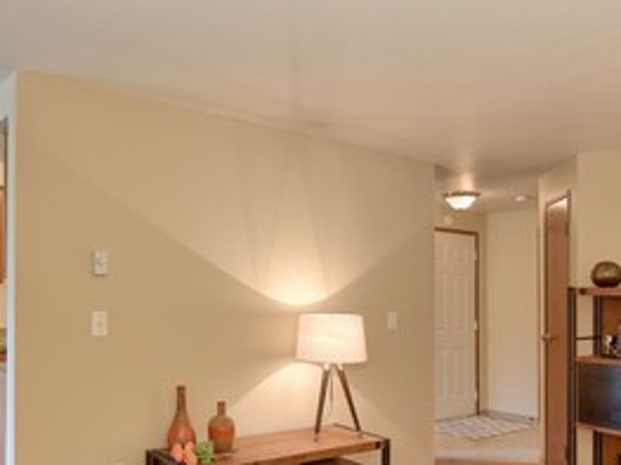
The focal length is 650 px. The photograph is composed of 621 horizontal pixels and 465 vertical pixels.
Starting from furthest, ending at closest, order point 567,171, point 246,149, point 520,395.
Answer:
1. point 520,395
2. point 567,171
3. point 246,149

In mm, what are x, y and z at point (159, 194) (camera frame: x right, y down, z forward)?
(-799, -186, 3370)

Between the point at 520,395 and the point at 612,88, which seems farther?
the point at 520,395

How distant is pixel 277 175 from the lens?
3899 millimetres

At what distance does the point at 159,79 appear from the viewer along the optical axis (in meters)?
3.07

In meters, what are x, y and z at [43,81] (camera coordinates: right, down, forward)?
(-1.25, -0.69, 3.02)

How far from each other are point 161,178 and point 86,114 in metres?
0.49

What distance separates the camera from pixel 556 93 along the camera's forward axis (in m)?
3.35

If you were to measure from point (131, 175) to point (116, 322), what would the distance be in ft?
2.44

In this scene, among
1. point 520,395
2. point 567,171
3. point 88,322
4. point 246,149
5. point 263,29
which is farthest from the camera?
point 520,395

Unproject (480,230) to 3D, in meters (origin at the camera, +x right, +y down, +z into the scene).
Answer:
(1.83, 0.01, 7.32)

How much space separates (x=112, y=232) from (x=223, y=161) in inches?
30.6

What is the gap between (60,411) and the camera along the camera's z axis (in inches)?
116

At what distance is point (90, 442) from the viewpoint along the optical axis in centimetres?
303

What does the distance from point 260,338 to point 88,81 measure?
5.47ft

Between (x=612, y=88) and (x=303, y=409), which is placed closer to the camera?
(x=612, y=88)

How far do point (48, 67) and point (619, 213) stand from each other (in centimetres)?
360

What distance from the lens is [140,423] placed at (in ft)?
10.5

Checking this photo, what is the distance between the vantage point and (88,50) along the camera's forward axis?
2.72 meters

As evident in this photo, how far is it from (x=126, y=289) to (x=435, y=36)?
1843mm

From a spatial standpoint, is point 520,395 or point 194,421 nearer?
point 194,421

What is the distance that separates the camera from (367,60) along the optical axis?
9.40 feet

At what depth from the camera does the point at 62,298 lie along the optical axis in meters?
3.00
